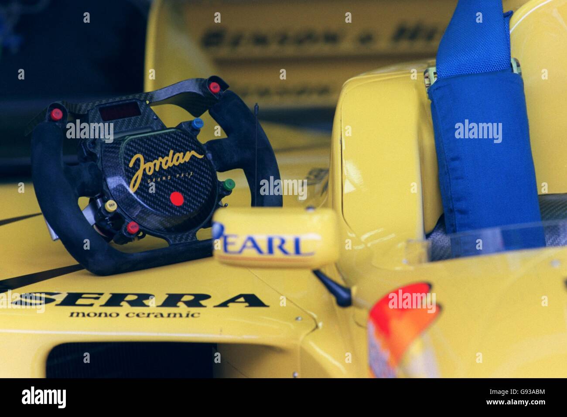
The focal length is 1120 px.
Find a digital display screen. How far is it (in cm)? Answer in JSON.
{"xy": [119, 111], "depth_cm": 138.3}
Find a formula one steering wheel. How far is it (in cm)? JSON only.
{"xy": [144, 173], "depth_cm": 133.5}
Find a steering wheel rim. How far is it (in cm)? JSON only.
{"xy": [94, 177], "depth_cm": 132.1}
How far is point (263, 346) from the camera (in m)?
1.196
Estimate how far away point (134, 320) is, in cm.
119.9
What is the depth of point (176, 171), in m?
1.360
